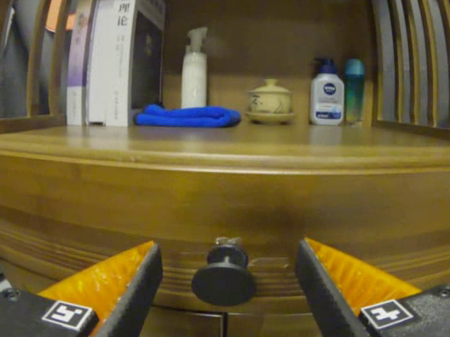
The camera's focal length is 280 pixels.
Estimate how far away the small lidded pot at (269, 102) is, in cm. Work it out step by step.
True size ≈ 6.7 cm
Edges: (249, 101), (291, 101)
Size in pixels = 291 - 249 = 42 px
Depth = focal length · true size / size in pixels = 280 · 6.7 / 42 = 44.7 cm
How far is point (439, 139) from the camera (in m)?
0.268
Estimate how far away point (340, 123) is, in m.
0.474
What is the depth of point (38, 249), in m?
0.175
